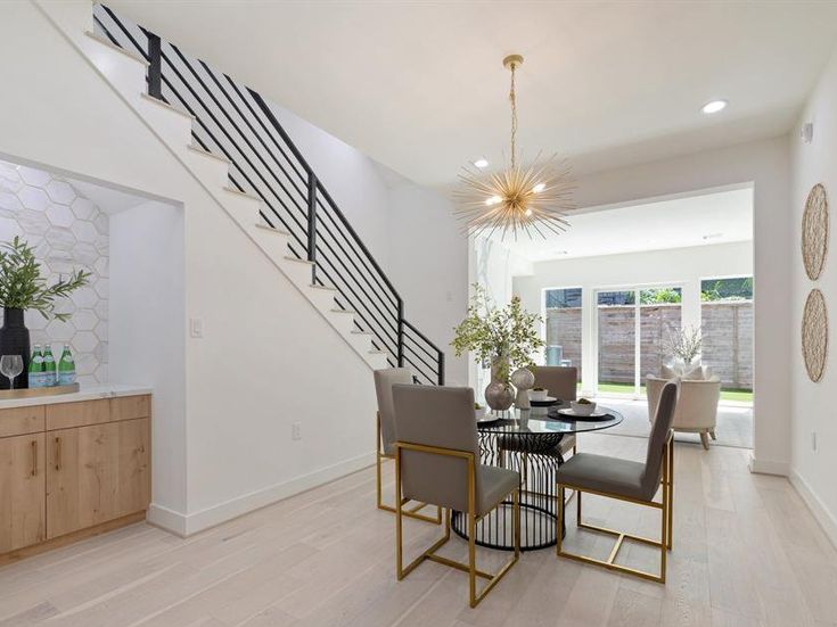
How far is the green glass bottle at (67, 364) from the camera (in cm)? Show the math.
Opposite edges: (66, 344), (67, 385)
Real span ~ 24.9 cm
Span in the image = sqrt((67 - 66)**2 + (385 - 344)**2) = 41 px
Focal length ~ 430 px
Depth = focal length * real span / span in the image = 430 * 24.9 / 41 = 261.1 cm
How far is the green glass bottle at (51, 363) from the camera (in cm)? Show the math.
Opposite edges: (49, 345), (51, 386)
Real span ~ 24.4 cm
Span in the image = sqrt((51 - 49)**2 + (386 - 345)**2) = 41 px
Depth = focal length * real span / span in the image = 430 * 24.4 / 41 = 255.9 cm
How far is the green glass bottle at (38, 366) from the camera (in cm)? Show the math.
Opposite edges: (37, 345), (37, 388)
Real span ~ 24.9 cm
Span in the image = 388 - 345 = 43 px
Depth = focal length * real span / span in the image = 430 * 24.9 / 43 = 249.0 cm
